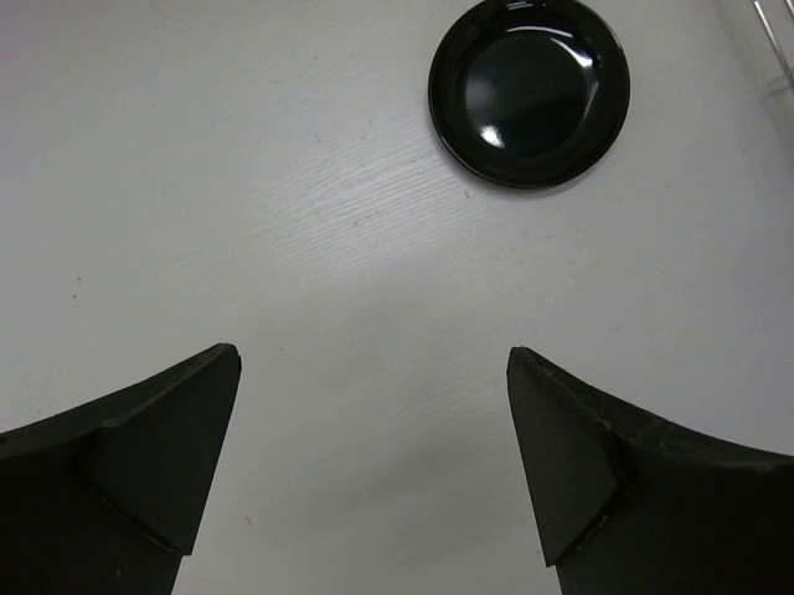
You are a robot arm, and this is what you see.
Operator: Estimate how much forward motion is left before the fingertips come level with the black plate at (530, 86). Measure in inches. Round it. Answer in JSON.
Robot: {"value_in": 11}
Operator: How far apart sideways are the gripper tips and the black plate at (530, 86), and in what direction (inches)? Round it. Answer in JSON. Use signs: + is right.
Robot: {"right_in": 4}
